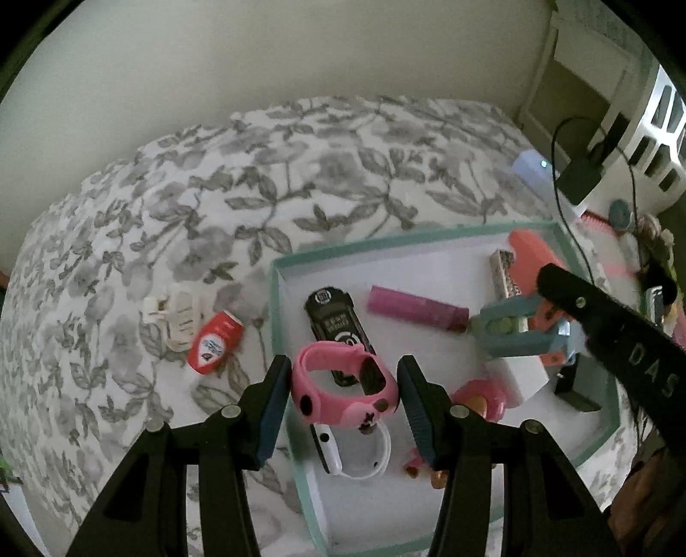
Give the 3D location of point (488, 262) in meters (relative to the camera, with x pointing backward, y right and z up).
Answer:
(-0.217, 0.135, 0.030)

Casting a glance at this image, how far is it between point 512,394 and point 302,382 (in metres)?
0.15

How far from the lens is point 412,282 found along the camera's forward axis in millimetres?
210

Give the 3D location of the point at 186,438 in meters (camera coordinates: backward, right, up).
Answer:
(-0.066, -0.051, -0.047)

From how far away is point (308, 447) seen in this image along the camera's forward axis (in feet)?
0.54

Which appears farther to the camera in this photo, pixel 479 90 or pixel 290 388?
pixel 479 90

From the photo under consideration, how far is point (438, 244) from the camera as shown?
214mm

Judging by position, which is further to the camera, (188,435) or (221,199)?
(221,199)

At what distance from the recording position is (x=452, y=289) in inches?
8.17

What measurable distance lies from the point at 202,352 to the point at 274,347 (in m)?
0.06

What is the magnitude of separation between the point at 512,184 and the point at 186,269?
0.39 m

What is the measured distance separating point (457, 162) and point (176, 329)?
0.35 m

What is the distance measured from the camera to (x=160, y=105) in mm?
298

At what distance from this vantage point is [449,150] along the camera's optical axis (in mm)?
282

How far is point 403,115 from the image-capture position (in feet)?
1.03

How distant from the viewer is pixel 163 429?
6.4cm

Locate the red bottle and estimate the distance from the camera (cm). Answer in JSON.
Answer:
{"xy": [215, 341], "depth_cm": 18.2}

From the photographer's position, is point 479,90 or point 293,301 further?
point 479,90
